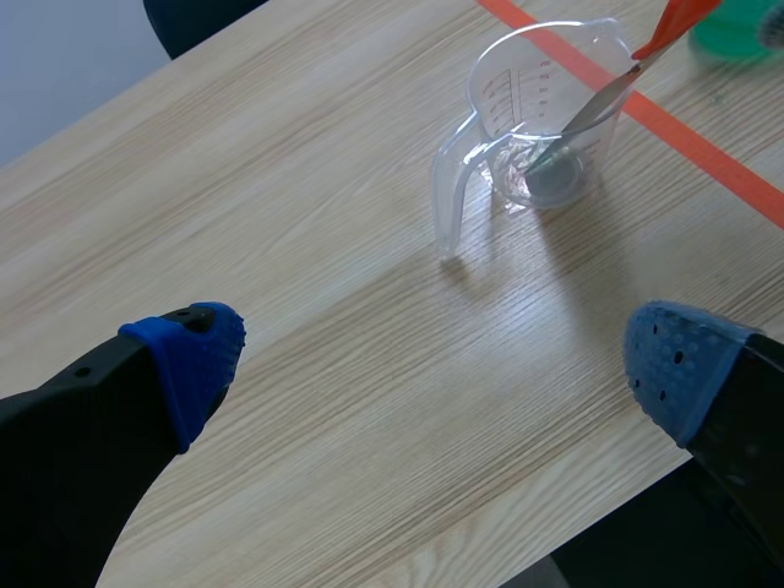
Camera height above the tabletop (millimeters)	287
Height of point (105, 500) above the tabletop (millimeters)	219
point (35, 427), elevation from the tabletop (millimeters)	238
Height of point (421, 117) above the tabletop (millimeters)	0
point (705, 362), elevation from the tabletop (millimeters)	197
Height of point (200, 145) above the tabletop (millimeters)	0
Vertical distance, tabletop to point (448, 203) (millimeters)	47
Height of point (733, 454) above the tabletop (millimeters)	192
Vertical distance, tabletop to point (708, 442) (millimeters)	189
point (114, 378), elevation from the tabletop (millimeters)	227
